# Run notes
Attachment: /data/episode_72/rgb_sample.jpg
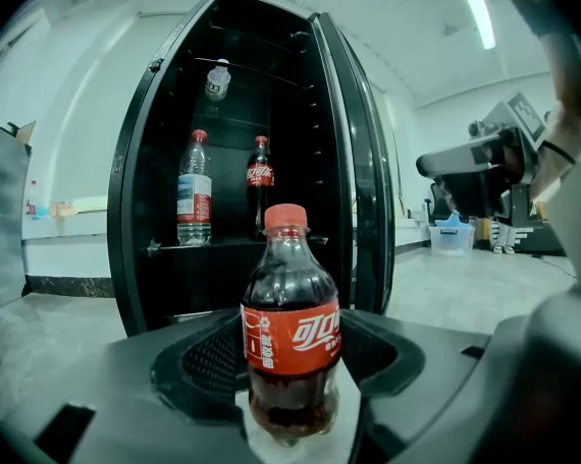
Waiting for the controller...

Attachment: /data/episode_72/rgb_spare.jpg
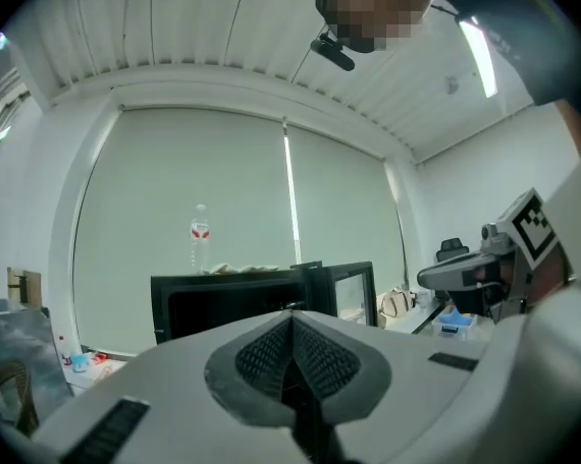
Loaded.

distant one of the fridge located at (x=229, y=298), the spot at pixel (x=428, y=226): spot at pixel (x=428, y=226)
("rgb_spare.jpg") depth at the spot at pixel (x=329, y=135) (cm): 175.3
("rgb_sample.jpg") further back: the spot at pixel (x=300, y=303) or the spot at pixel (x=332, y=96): spot at pixel (x=332, y=96)
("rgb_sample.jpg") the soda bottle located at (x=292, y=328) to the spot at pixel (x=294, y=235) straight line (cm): 4.8
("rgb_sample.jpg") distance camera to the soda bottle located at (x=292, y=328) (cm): 6.1
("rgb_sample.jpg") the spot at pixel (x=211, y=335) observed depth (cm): 5.9
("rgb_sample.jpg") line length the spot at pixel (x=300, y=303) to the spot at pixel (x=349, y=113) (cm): 35.0
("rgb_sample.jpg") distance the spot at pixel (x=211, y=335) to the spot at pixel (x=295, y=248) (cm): 6.1
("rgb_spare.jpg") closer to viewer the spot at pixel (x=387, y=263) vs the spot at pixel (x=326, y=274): spot at pixel (x=326, y=274)
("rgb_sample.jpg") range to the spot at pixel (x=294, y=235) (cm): 8.7
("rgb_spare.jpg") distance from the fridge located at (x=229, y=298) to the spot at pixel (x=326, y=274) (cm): 24.0
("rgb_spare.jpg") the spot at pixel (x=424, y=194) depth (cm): 223.7
